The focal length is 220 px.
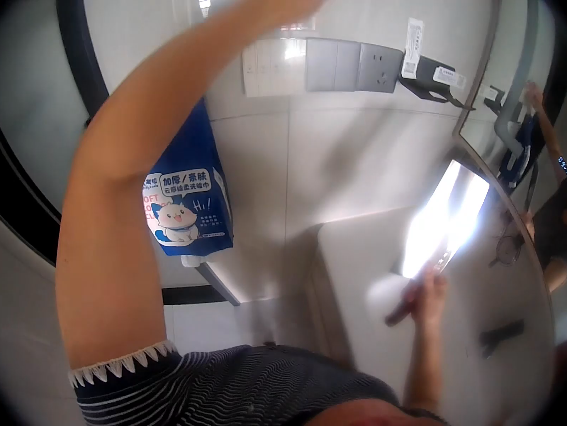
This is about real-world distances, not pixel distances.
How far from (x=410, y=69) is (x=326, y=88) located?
176mm

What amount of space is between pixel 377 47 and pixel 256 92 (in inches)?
8.10

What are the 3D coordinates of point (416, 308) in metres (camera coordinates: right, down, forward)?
(0.224, 0.162, 0.292)

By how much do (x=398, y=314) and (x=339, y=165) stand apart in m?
0.324

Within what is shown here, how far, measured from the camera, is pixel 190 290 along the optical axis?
1.235m

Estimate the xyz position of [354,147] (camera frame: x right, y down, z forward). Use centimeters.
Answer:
(14.6, -13.3, 41.7)

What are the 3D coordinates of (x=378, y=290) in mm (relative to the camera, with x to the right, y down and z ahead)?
(241, 199, 493)

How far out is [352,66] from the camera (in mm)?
262

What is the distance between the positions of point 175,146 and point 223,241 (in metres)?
0.204

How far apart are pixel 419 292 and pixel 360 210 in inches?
12.81

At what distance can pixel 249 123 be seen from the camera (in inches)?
13.28

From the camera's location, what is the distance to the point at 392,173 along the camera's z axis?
1.647 feet

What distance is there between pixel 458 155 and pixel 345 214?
1.410 ft

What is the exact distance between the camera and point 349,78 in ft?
0.903

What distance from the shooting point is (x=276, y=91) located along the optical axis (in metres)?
0.280

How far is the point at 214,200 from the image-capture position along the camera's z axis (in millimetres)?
337

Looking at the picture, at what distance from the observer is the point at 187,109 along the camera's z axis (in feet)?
0.537

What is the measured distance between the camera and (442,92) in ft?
1.002
